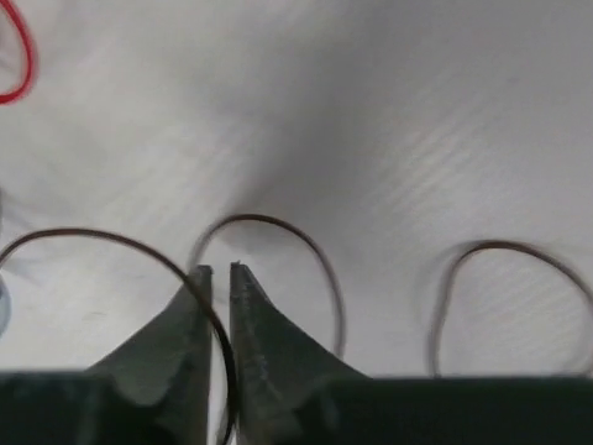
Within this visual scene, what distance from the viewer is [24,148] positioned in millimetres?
157

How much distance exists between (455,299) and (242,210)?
6.8 cm

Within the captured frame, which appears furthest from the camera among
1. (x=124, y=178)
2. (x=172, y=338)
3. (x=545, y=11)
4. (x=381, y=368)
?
(x=381, y=368)

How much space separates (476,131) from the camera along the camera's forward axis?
0.145 m

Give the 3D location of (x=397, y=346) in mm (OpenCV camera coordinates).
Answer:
(31, 39, 175)

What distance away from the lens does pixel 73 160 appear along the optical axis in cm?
15.7

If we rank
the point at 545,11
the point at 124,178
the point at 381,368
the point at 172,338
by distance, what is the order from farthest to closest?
1. the point at 381,368
2. the point at 124,178
3. the point at 545,11
4. the point at 172,338

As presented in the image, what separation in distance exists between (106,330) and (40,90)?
0.086 meters

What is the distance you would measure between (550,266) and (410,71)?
6.8 centimetres

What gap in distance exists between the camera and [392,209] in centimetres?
15.6

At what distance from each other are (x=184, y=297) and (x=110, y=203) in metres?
0.064

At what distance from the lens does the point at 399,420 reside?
3.3 centimetres

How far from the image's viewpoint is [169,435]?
45mm

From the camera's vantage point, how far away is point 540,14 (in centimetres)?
13.2

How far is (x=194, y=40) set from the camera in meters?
0.140

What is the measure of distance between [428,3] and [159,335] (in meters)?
0.100

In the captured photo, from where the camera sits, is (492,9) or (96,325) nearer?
(492,9)

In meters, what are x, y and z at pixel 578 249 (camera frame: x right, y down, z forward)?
(0.076, 0.007, 0.156)

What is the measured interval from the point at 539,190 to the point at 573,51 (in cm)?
3.6

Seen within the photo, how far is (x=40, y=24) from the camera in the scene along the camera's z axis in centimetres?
14.0

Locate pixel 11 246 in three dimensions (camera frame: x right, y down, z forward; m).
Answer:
(-0.098, 0.008, 0.172)

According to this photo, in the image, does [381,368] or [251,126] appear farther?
[381,368]

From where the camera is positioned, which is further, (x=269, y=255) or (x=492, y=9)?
(x=269, y=255)
